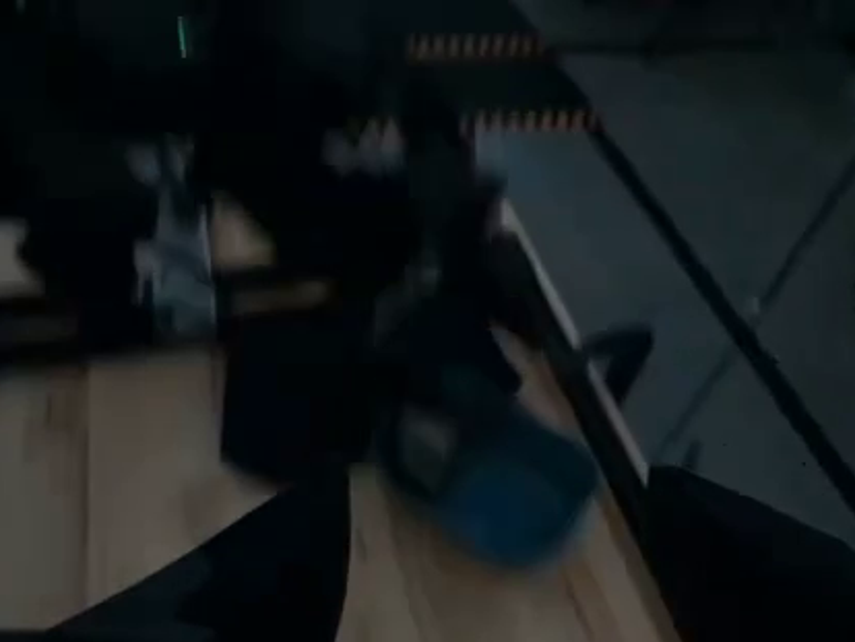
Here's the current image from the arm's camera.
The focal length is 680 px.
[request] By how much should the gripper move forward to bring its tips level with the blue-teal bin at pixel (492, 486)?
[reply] 37 centimeters
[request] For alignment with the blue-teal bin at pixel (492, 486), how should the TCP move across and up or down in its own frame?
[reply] 2 centimeters right, 21 centimeters down
